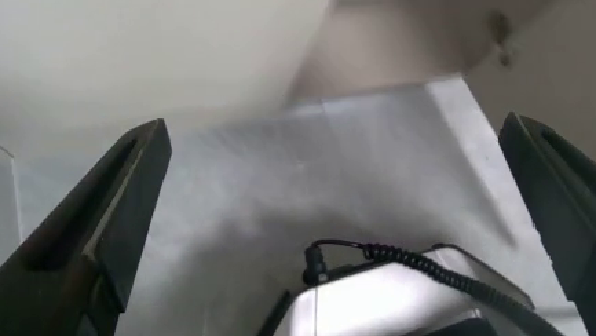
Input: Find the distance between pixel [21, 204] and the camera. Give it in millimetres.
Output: It's 674 mm away.
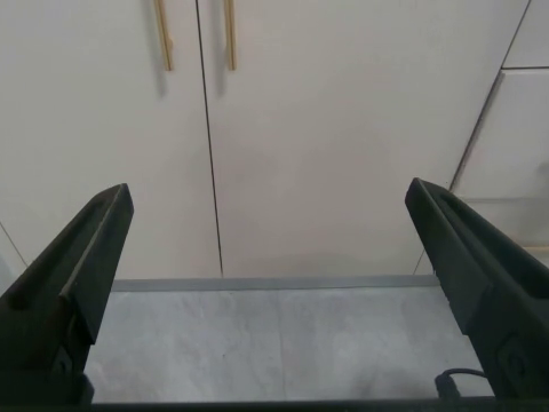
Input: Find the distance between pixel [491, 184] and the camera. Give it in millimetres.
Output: It's 651 mm away.
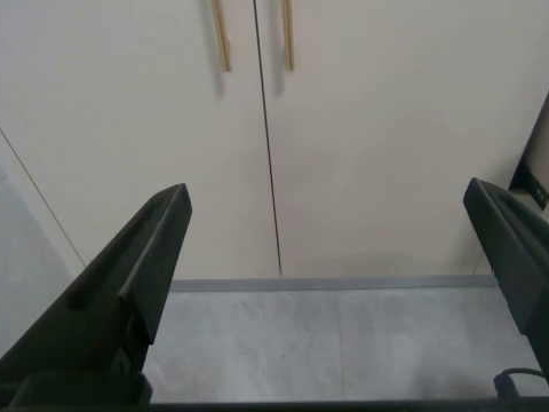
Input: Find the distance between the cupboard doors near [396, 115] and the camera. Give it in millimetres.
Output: It's 519 mm away.
